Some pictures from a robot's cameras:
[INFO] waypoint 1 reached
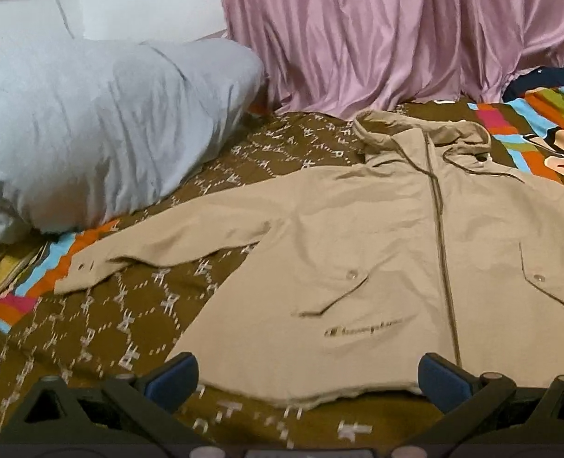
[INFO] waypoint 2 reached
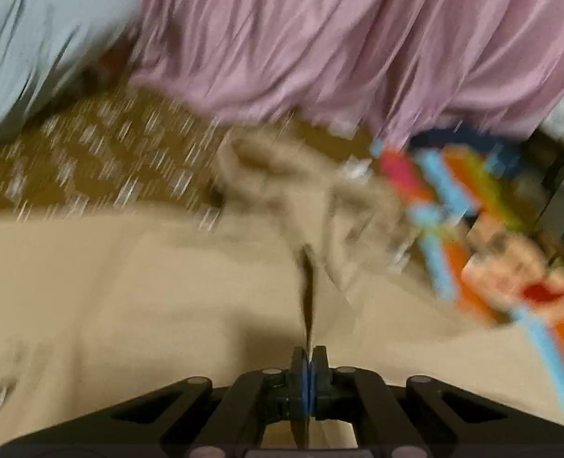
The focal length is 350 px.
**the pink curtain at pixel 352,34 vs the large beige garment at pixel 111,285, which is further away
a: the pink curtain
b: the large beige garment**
a

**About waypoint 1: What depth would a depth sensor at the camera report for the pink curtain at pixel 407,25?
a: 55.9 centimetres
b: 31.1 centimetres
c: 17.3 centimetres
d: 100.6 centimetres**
d

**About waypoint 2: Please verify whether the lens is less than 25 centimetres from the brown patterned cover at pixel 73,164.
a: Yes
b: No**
b

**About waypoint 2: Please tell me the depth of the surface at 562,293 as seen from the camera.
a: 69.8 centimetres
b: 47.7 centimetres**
b

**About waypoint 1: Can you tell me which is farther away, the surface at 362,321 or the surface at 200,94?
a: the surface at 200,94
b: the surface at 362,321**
a

